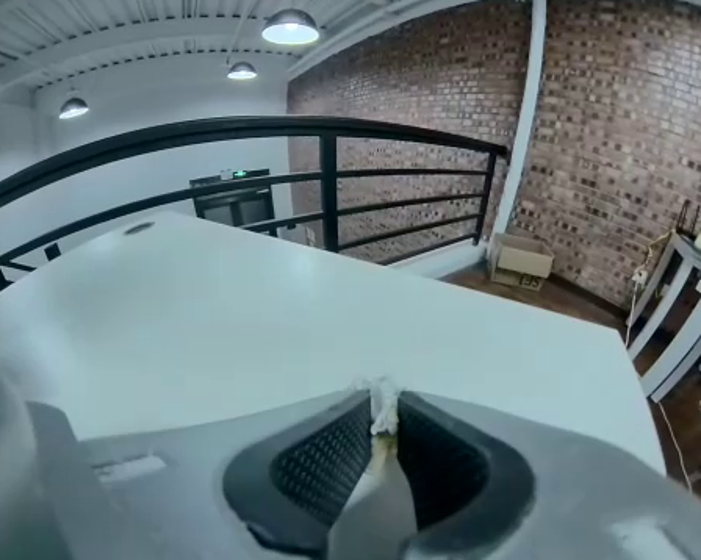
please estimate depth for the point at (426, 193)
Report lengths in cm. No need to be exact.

247 centimetres

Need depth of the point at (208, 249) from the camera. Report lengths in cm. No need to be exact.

28 centimetres

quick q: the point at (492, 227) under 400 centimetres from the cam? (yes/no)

Yes

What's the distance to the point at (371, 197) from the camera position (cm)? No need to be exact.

337 centimetres

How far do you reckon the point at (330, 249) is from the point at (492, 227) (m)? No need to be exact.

1.60 metres

